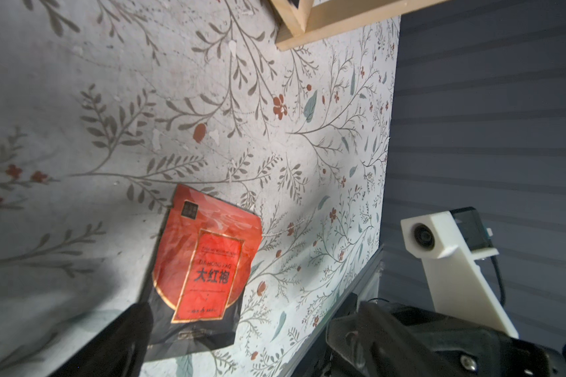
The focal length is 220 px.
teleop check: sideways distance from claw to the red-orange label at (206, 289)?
left 2.8 centimetres
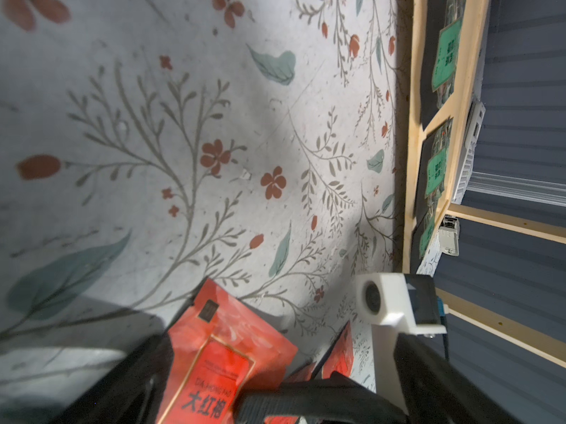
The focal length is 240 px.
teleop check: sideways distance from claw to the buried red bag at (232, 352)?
left 2.5 centimetres
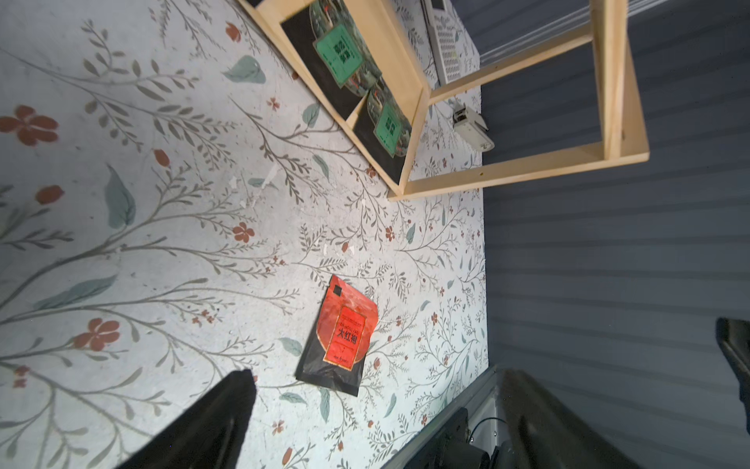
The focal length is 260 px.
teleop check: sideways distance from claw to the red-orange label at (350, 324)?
left 2.4 centimetres
